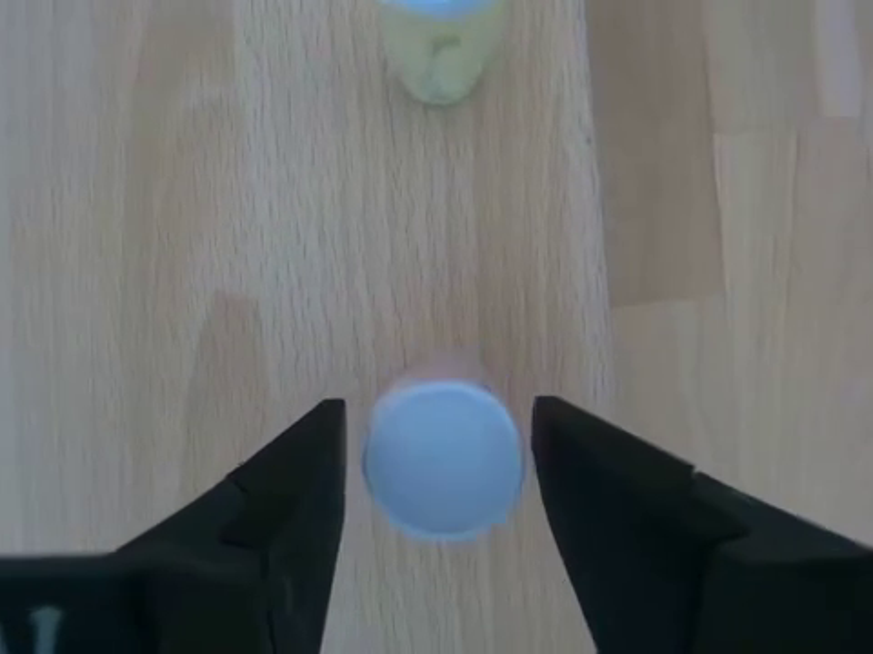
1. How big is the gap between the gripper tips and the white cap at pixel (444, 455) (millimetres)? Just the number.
14
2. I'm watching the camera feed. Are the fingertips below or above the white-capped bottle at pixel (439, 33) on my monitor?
below
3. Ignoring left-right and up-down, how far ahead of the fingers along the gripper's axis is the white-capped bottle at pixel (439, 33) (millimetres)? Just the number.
23
